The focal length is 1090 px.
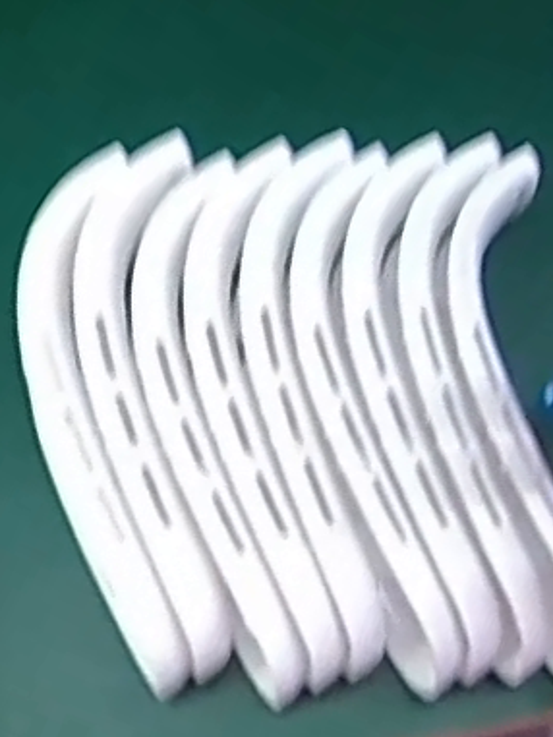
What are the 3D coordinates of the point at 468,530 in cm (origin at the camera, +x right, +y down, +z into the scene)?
(6.5, 5.5, 36.8)

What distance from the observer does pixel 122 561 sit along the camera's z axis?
37.5 centimetres

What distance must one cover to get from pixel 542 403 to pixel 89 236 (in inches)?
7.56

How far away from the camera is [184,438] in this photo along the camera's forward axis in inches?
14.95

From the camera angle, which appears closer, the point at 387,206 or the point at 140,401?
the point at 140,401

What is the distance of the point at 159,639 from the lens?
366mm

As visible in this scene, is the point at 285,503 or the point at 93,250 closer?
the point at 285,503

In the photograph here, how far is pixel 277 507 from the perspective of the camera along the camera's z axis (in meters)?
0.370

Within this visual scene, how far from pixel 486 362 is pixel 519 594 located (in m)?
0.083

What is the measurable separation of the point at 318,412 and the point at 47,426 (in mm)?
96

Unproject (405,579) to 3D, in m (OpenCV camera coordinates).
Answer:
(0.043, 0.071, 0.367)

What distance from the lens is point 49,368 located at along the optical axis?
0.380 m

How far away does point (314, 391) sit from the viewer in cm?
38.6

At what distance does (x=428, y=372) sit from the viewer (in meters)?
0.391

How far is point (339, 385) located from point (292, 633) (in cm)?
8.7

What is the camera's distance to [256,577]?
364 millimetres

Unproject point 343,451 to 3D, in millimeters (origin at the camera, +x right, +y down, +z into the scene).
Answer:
(23, 29, 376)

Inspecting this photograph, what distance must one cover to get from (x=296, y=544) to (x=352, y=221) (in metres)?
0.132

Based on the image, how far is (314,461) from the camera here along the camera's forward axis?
375 millimetres

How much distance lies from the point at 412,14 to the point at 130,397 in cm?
34.0
